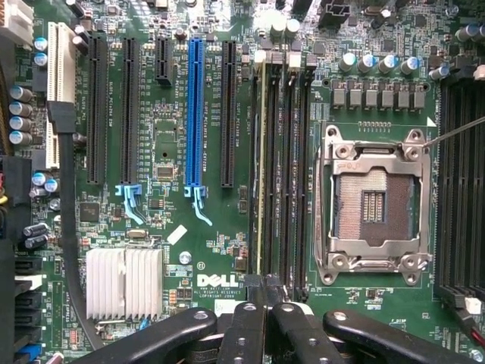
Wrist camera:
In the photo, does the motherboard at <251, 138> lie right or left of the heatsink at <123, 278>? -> right
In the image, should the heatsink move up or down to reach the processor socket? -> up
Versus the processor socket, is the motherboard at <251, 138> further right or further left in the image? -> left
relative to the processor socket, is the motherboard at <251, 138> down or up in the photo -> up
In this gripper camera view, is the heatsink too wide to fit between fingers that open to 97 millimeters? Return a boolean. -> False
